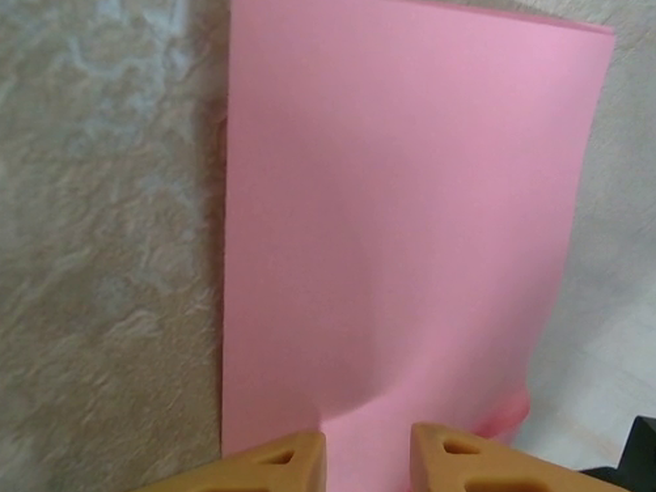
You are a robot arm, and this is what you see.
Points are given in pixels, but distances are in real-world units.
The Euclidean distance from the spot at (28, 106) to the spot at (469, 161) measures 6.7cm.
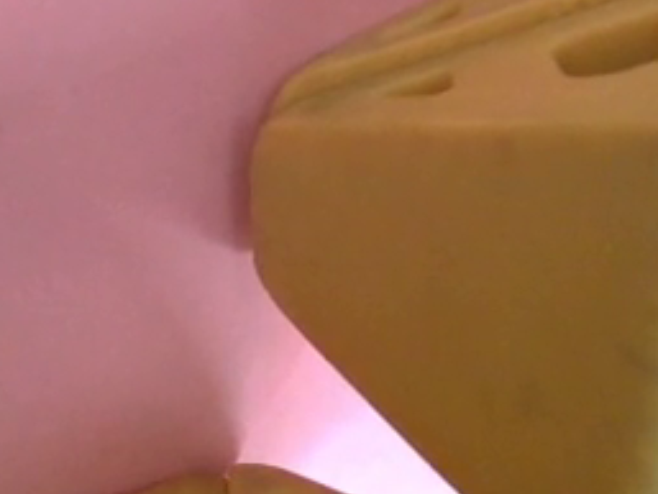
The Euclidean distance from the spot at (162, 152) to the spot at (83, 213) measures 0.7cm.
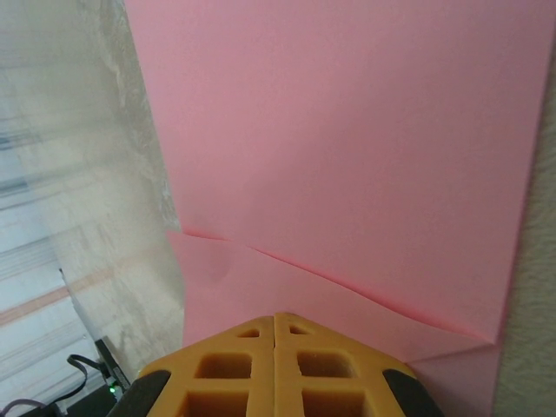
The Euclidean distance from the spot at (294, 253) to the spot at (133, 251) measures 13.4cm.
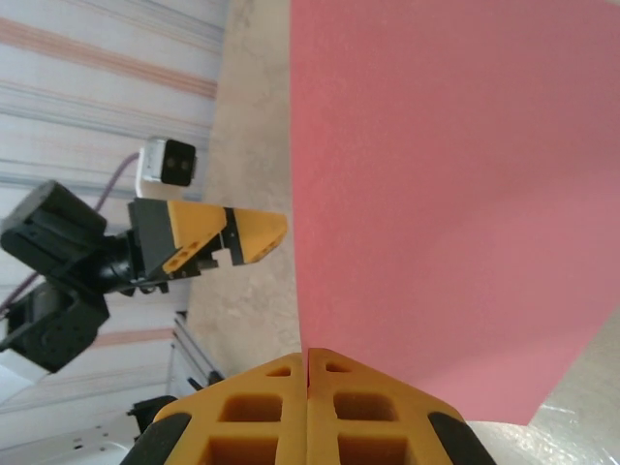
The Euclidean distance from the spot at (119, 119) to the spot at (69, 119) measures 7.7cm.
